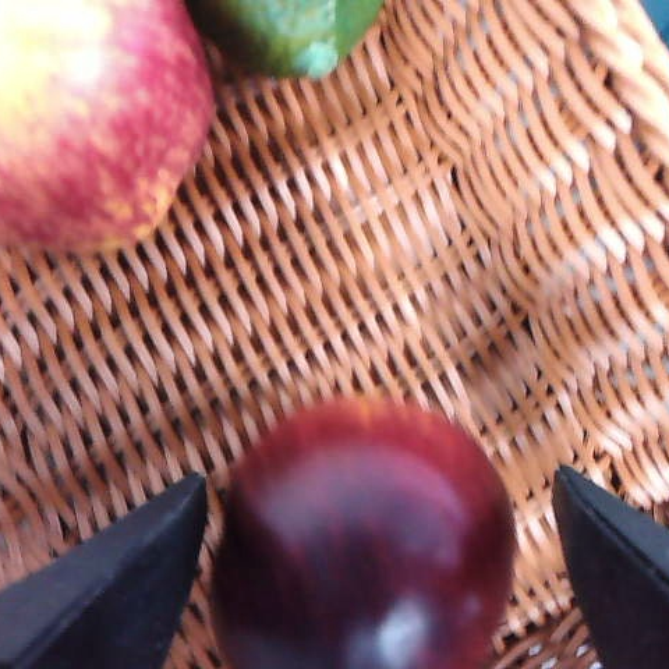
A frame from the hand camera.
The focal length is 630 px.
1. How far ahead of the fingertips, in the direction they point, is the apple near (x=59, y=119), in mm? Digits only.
9
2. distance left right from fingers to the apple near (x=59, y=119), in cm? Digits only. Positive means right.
-6
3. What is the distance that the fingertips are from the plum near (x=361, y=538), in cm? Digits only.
2
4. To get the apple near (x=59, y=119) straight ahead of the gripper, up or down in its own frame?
up
